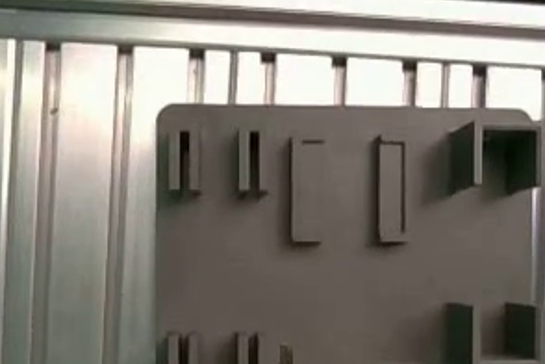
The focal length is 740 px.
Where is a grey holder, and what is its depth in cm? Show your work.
Position in the image: (353, 234)
Edge pixels: (157, 306), (537, 309)
Apparent size = √((537 − 157)² + (309 − 306)²) = 380 px
Real size ≈ 19.9 cm
Distance = focal length × real size / apparent size = 740 × 19.9 / 380 = 38.8 cm
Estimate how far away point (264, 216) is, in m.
0.40
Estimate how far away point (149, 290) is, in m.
0.40
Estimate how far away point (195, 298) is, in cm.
40.0
